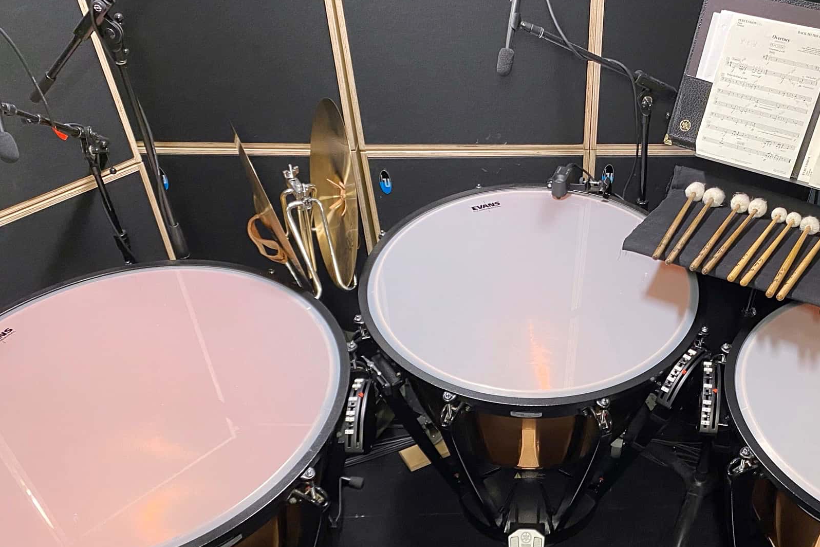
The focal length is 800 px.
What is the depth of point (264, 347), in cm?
161.8
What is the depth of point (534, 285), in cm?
174.5
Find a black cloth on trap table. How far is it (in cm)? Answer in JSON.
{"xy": [817, 270], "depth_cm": 167.1}
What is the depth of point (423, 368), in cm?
153.3
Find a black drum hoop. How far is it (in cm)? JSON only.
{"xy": [496, 399], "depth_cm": 146.8}
